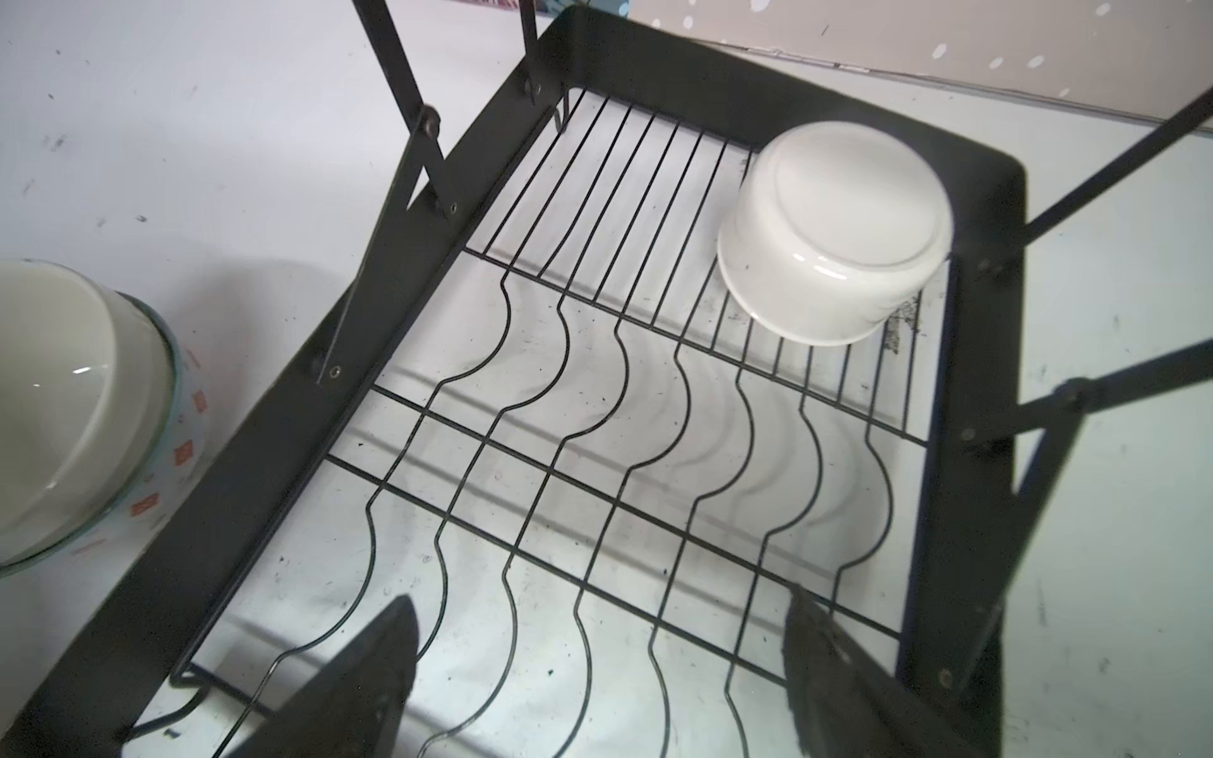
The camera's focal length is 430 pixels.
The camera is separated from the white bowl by 202 millimeters.
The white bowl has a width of 97 millimeters.
